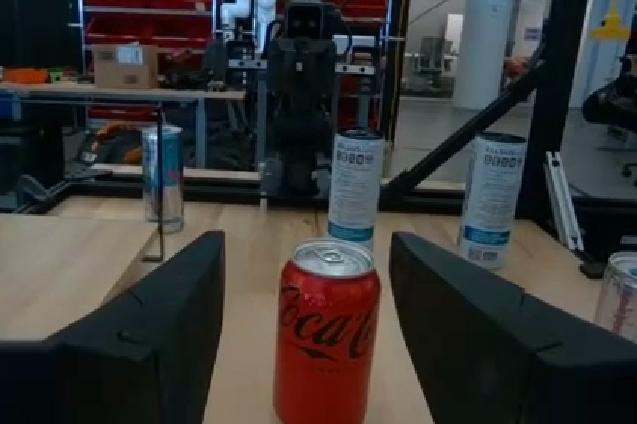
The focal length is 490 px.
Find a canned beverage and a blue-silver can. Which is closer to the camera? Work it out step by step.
Canned beverage: pixel (329, 281), depth ≈ 27.9 cm
Blue-silver can: pixel (162, 181), depth ≈ 62.9 cm
Compare the depths: 27.9 < 62.9
Closer: canned beverage
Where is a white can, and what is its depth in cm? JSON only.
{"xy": [494, 175], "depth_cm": 54.3}
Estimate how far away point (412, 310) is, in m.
0.094
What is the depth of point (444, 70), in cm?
469.7
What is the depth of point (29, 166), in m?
2.928
